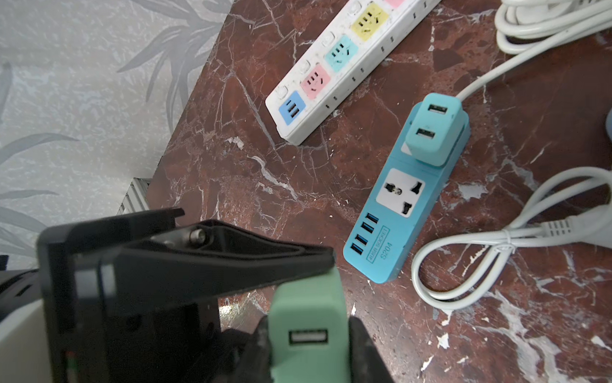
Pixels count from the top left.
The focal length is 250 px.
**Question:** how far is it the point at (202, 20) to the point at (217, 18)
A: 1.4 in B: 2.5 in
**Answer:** A

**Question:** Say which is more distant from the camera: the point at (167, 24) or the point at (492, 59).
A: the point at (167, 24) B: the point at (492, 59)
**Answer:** A

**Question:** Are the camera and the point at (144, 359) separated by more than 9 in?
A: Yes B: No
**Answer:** B

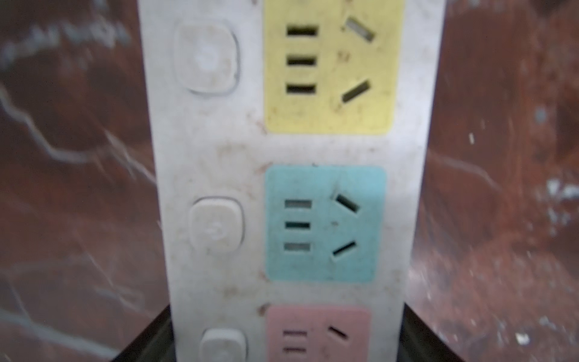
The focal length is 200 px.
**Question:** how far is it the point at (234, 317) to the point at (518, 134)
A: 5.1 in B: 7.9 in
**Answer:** A

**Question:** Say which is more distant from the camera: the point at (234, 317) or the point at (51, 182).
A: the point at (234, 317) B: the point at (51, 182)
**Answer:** B

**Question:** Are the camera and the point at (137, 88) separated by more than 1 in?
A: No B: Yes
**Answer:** B

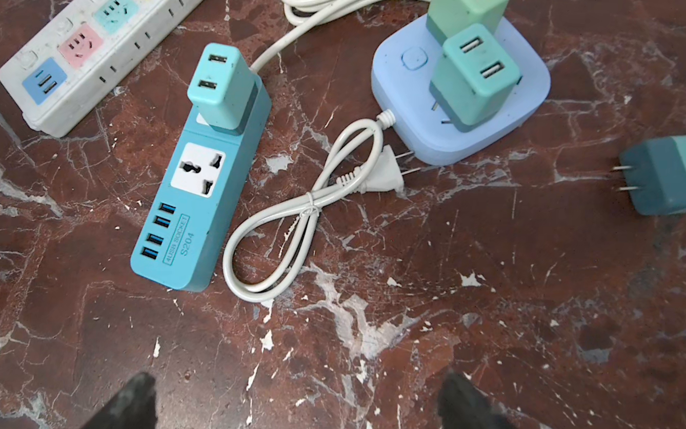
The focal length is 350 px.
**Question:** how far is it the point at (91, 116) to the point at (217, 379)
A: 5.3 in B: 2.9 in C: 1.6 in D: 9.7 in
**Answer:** D

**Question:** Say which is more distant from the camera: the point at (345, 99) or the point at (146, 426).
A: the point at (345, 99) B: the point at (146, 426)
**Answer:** A

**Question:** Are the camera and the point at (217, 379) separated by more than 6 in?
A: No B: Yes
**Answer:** B

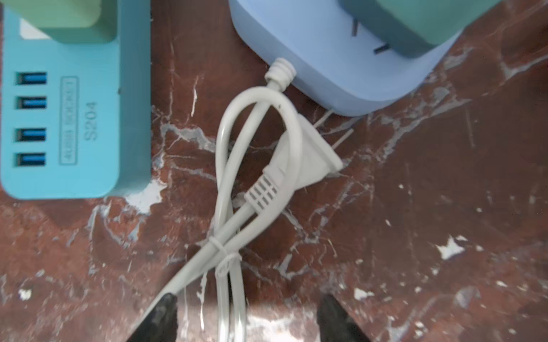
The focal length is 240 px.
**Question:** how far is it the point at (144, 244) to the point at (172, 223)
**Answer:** 0.7 in

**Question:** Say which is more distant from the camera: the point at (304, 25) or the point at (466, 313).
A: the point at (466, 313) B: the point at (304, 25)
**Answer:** A

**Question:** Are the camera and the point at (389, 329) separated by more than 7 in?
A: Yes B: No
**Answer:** B

